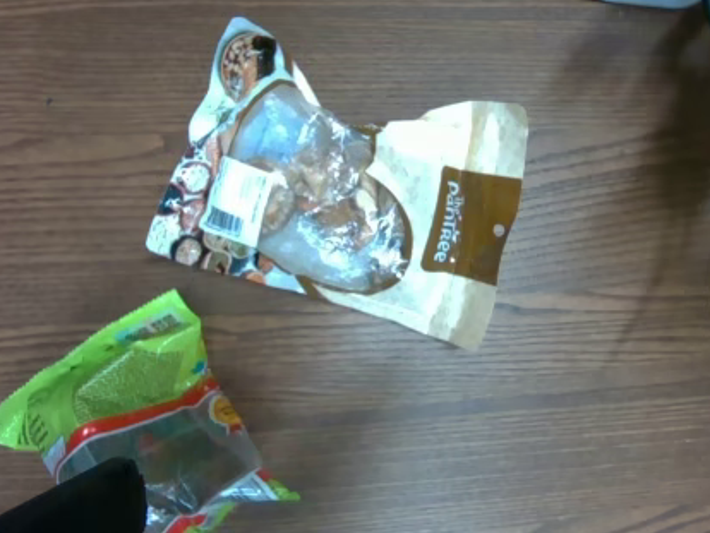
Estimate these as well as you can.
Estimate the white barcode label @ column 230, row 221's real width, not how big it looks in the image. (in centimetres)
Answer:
3.5 cm
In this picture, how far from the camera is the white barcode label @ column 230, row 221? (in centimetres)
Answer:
34.5 cm
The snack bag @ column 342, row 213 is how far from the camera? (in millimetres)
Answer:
355 mm
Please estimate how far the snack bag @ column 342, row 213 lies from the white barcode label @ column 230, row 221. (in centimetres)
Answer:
6.9 cm
